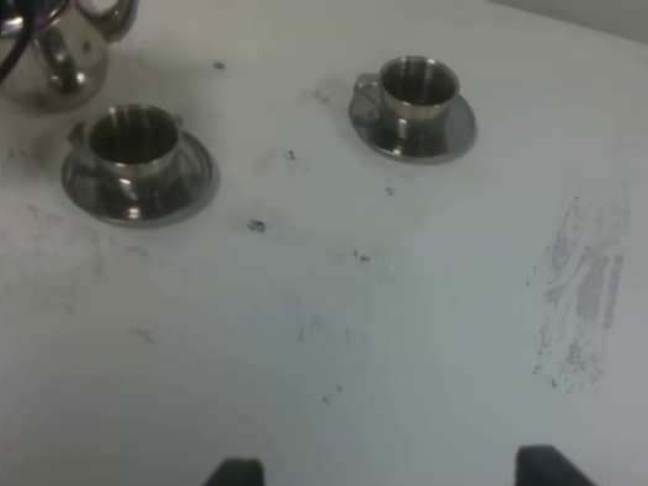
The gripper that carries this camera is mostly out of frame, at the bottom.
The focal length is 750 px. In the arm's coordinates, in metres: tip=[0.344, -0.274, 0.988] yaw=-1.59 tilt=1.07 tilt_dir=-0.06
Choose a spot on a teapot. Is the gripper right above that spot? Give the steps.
Teapot: at (58, 73)
Spot straight below the gripper: below the picture
Gap right in the picture ≈ -0.161 m
Gap up in the picture ≈ 0.345 m
Picture right, in the arm's axes = (cos(yaw), sin(yaw)) = (cos(-1.59), sin(-1.59)) = (-0.019, -1.000)
Picture up, in the arm's axes = (-sin(yaw), cos(yaw)) = (1.000, -0.019)
Move = gap right * picture right + gap up * picture up = -0.161 * (-0.019, -1.000) + 0.345 * (1.000, -0.019) = (0.348, 0.154) m
New position = tip + move = (0.344, -0.274) + (0.348, 0.154) = (0.692, -0.120) m
Length of the move = sqrt(0.348^2 + 0.154^2) = 0.381 m
Lined up (within 0.02 m)? 0.381 >= 0.02, so no
